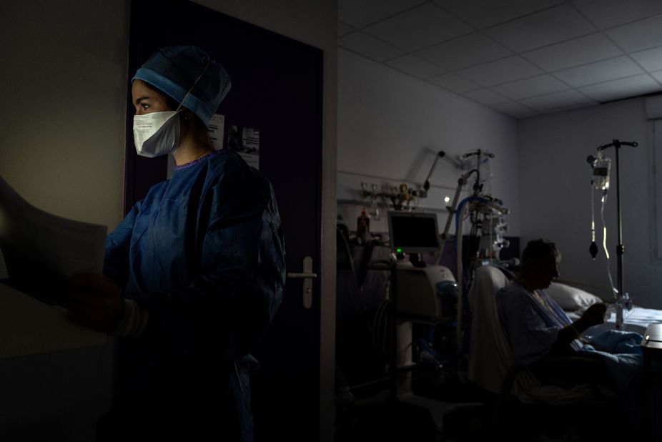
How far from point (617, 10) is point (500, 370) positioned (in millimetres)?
2231

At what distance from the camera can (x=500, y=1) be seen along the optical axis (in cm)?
271

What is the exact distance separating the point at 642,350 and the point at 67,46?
2.27 m

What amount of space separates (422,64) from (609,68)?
148cm

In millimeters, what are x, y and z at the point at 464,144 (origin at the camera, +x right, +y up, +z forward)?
(1261, 720, 4473)

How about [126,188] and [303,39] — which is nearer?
[126,188]

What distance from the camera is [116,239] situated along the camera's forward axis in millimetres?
1202

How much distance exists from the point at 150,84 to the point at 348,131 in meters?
2.39

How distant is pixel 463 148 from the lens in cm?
446

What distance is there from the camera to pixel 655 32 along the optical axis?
10.1 feet

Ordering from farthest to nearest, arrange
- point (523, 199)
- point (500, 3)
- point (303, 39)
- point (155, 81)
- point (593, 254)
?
point (523, 199)
point (593, 254)
point (500, 3)
point (303, 39)
point (155, 81)

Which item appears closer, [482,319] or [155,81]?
[155,81]

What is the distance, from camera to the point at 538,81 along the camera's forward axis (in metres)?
4.04

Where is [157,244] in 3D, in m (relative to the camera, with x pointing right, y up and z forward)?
(-0.39, -0.05, 1.05)

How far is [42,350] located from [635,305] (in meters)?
4.92

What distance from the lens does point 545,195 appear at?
502cm

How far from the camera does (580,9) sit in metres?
2.81

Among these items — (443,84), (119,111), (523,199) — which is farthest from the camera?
(523,199)

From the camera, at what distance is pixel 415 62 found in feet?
12.0

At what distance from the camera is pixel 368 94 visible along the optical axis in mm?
3598

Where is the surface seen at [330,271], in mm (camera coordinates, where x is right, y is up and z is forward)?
(-2, -245, 2301)

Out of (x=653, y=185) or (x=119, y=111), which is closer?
(x=119, y=111)

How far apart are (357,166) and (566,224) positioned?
264 cm
